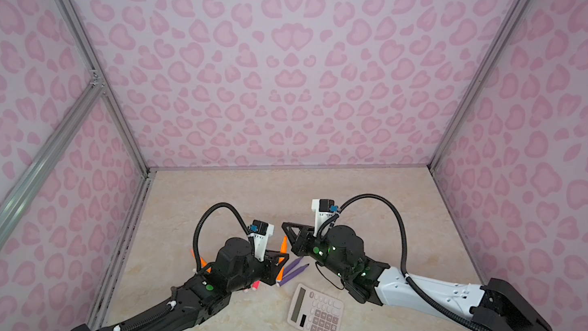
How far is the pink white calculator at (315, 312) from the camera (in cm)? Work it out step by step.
Endpoints: (290, 302), (340, 323)
Physical span: about 15.1 cm
Span in the image = sqrt((340 - 290)^2 + (323 - 302)^2) = 54 px
Focal length: about 300 px
Distance from the camera = focal length * physical span / span in the image = 300 * 15.1 / 54 = 83.9 cm
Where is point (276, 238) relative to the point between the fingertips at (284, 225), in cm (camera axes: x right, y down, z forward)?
-2.2, 2.4, -6.9
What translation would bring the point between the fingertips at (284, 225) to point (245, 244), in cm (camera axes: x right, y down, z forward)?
-8.7, 2.6, -15.1
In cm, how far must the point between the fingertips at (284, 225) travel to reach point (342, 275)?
20.4
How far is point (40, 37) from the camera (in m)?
0.73
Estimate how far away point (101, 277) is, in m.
0.99
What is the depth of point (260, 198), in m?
1.14
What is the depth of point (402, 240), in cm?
65.3
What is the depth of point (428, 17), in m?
0.84
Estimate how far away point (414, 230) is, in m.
1.05
